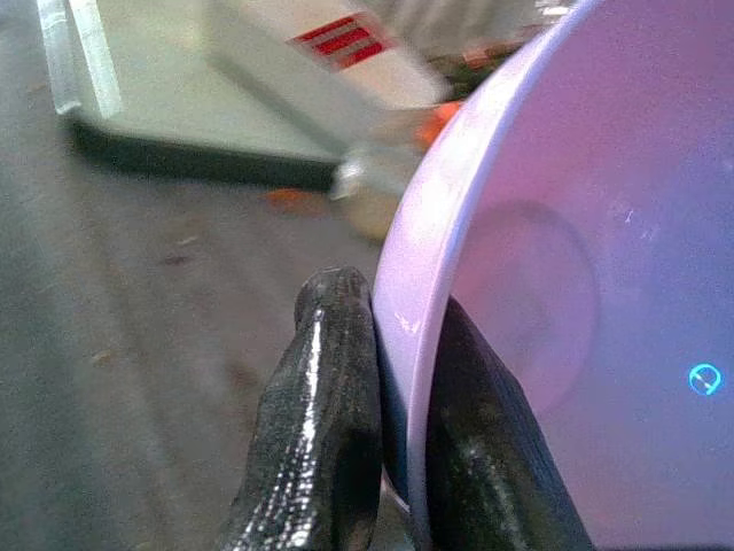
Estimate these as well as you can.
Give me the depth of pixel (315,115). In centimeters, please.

37.1 centimetres.

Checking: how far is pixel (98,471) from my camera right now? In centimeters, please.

14.8 centimetres.

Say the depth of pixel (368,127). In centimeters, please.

34.3 centimetres.

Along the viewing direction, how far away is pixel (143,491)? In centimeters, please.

14.9 centimetres.

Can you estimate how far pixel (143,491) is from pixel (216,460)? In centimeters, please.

2.4 centimetres.

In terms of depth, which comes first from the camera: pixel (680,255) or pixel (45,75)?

Pixel (680,255).

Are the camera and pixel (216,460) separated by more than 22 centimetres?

No.

